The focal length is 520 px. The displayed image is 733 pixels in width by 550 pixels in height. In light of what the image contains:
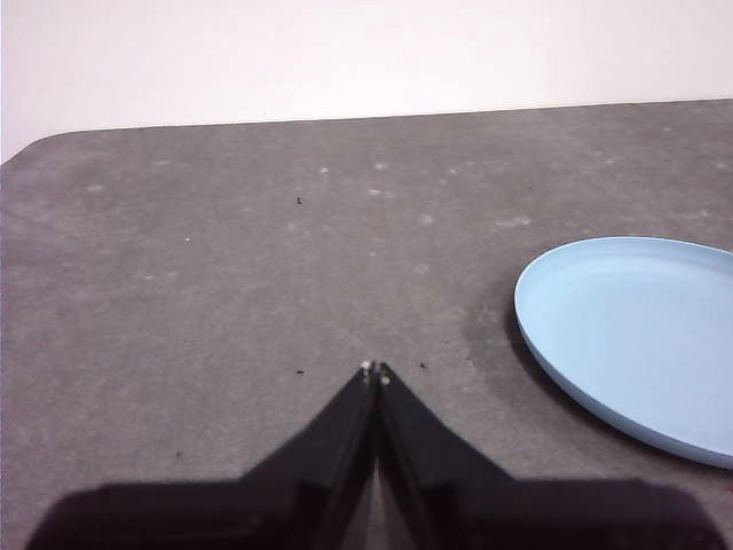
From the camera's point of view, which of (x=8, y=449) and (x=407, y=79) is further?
(x=407, y=79)

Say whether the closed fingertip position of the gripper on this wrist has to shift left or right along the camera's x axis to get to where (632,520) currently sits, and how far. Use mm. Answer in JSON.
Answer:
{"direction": "right", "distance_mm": 25}

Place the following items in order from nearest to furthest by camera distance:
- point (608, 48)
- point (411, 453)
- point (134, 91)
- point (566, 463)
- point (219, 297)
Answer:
point (411, 453) → point (566, 463) → point (219, 297) → point (134, 91) → point (608, 48)

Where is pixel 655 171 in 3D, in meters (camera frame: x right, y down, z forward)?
(0.302, -0.113, 0.565)

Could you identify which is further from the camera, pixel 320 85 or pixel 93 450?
pixel 320 85

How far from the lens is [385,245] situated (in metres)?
0.434

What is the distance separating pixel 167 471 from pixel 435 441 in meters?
0.204

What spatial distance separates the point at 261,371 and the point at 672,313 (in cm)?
26.5

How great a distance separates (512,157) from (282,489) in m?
0.597

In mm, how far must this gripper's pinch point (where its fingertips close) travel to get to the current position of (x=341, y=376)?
182

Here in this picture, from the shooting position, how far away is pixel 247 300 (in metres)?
0.368

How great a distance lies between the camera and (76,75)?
680 mm

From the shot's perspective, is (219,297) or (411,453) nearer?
(411,453)

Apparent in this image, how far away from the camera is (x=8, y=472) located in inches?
9.84

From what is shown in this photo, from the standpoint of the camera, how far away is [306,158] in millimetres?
615

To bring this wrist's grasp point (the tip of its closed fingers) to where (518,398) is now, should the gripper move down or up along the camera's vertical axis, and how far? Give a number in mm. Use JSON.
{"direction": "down", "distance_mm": 38}

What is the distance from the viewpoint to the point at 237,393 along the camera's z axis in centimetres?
29.1

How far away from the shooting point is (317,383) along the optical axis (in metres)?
0.298

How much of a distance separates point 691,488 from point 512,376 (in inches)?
3.88

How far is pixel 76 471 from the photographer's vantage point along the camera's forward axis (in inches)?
9.84

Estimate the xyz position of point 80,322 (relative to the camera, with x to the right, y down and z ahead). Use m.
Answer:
(-0.197, 0.031, 0.349)

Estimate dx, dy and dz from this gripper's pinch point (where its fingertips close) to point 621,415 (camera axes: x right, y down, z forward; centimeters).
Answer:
(11.6, 3.7, 12.5)

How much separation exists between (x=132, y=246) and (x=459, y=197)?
0.301m

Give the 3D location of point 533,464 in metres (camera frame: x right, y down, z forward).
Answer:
(0.076, 0.091, 0.251)

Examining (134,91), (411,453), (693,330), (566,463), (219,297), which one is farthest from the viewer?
(134,91)

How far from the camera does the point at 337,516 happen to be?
0.079m

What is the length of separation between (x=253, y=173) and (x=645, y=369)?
0.432 metres
